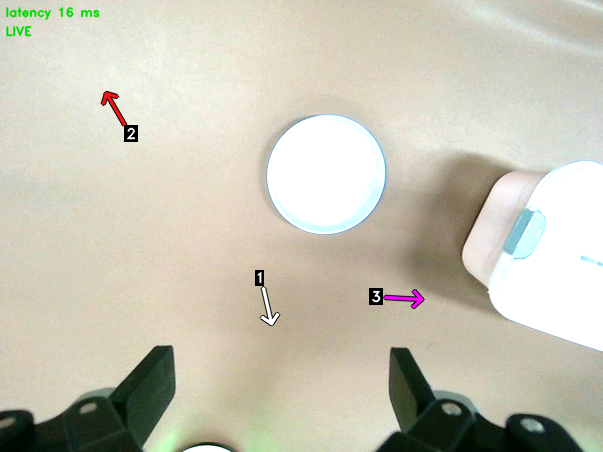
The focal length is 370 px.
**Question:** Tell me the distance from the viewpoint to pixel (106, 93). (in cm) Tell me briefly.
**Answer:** 53.3 cm from the camera.

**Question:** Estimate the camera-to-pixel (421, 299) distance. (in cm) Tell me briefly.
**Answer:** Looks like 67.5 cm.

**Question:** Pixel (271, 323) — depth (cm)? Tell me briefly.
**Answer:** Its depth is about 65.6 cm.

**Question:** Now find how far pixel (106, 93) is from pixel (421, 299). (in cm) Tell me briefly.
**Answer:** It's about 62.2 cm.

